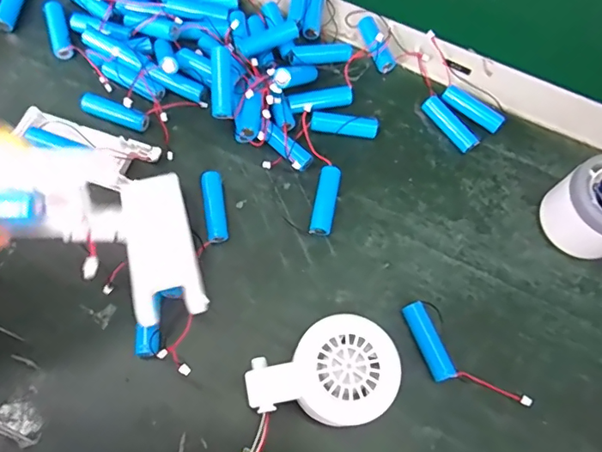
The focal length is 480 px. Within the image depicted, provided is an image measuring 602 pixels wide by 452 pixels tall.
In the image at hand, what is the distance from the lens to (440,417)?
12.07 inches

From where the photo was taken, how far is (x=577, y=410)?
12.17 inches

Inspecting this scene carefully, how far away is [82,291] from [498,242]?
29.2 cm

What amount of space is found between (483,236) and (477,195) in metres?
0.03

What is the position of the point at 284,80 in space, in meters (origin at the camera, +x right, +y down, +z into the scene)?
(-0.012, -0.107, 0.355)

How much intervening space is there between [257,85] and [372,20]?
0.13 m

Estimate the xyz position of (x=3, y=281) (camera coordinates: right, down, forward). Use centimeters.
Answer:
(-20.0, 3.7, 32.0)

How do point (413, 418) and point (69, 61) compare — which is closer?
point (413, 418)

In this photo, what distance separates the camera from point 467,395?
31.1cm

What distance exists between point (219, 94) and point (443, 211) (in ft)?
0.61

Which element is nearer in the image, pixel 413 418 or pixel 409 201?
pixel 413 418

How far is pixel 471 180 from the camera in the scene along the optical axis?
1.223 feet

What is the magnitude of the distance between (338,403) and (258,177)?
6.87 inches

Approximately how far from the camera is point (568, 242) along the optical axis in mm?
348

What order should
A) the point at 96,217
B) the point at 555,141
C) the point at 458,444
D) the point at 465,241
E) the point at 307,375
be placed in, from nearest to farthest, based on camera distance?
the point at 96,217 < the point at 307,375 < the point at 458,444 < the point at 465,241 < the point at 555,141

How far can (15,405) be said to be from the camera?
11.48 inches

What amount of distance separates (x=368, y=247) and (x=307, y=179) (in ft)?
0.23

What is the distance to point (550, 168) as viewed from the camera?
14.78 inches

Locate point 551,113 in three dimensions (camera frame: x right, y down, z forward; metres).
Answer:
(0.203, -0.092, 0.398)

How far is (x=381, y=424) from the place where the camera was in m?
0.31

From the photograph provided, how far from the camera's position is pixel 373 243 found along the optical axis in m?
0.35

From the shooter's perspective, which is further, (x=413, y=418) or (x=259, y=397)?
(x=413, y=418)

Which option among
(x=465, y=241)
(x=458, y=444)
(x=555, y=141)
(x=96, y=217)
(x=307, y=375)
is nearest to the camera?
(x=96, y=217)
